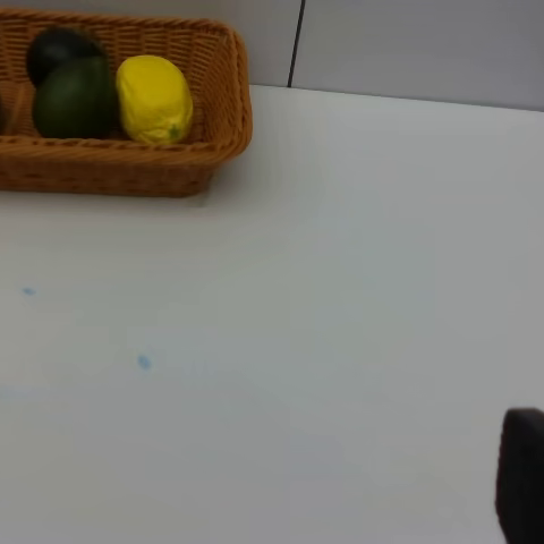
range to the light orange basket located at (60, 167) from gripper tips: 43 centimetres
